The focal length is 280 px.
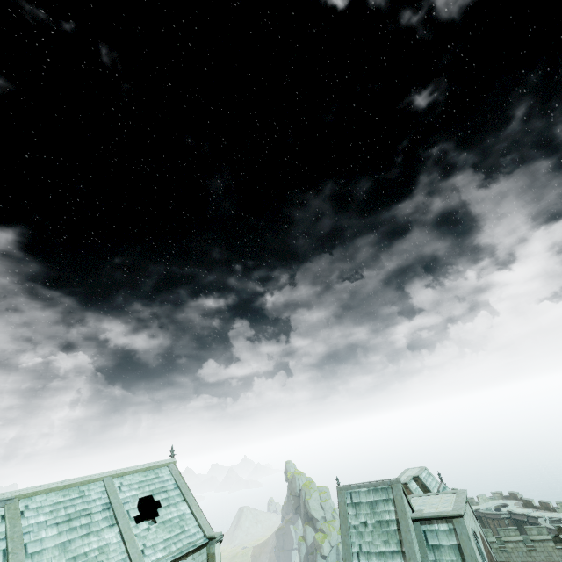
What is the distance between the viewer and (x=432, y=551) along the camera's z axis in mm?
19750

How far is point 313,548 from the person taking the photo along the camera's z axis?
72438 millimetres

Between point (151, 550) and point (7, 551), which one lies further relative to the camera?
point (151, 550)

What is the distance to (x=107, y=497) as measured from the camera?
68.7 feet

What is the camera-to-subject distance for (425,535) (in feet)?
67.1

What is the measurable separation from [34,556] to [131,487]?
700cm

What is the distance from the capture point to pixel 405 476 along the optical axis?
4138cm

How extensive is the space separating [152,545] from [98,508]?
458 cm

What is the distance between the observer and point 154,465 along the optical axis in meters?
25.4

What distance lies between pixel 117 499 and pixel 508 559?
143 ft

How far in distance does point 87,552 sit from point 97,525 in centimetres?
170

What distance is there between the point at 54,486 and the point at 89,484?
7.34ft

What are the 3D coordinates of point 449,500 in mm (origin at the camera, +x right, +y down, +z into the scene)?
(13745, 17980, 22969)

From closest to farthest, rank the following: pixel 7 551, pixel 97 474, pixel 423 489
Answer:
pixel 7 551 → pixel 97 474 → pixel 423 489

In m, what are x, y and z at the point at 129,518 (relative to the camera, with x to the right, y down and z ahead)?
(-10.99, 17.24, 20.39)

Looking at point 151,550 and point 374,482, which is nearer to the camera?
point 151,550

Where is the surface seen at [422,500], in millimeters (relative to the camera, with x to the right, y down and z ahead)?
(12349, 19154, 24469)

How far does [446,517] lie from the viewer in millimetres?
20172

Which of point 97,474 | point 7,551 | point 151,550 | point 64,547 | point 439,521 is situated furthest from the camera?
point 97,474

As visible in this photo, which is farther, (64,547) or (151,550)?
(151,550)

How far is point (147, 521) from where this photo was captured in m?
23.0

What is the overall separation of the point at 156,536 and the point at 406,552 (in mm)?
17551

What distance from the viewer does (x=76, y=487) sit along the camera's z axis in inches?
804
